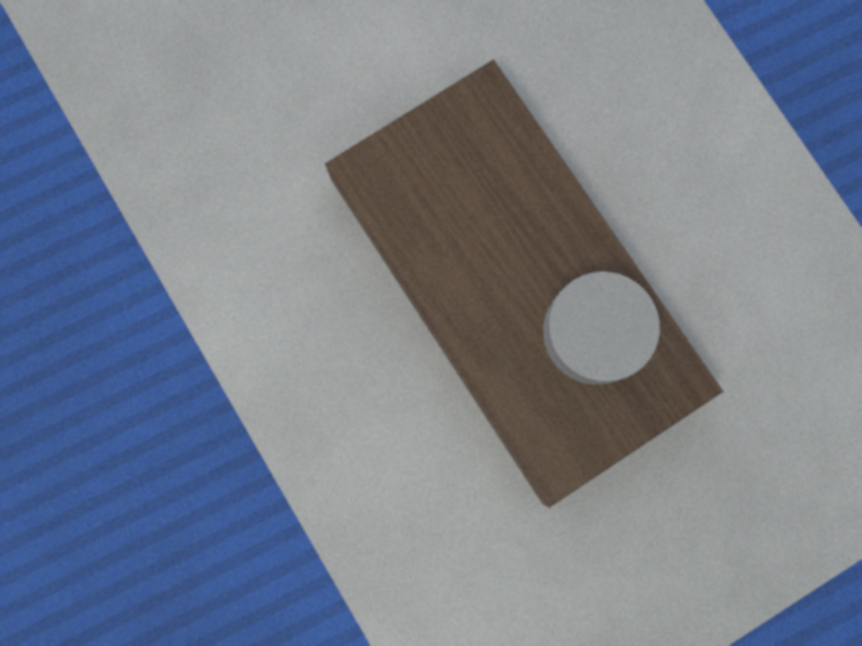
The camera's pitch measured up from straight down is 8 deg.
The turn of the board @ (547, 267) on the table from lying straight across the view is 57 deg.
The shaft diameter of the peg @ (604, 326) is 3 cm.
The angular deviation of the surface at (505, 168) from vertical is 90 deg.
